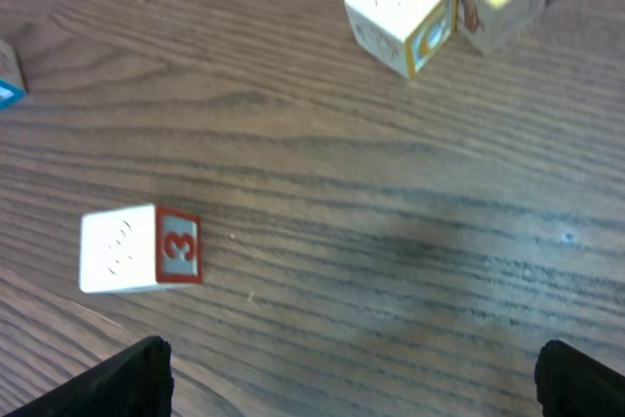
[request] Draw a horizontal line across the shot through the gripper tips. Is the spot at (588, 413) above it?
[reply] no
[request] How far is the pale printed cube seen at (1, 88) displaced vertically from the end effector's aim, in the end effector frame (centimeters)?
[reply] up 4.8 centimetres
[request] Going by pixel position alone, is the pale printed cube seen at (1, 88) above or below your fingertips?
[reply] above
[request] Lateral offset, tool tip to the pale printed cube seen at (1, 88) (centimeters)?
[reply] left 17.9 centimetres
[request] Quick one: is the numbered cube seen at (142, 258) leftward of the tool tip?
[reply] yes
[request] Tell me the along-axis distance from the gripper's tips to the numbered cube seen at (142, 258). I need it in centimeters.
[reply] 4.8 centimetres
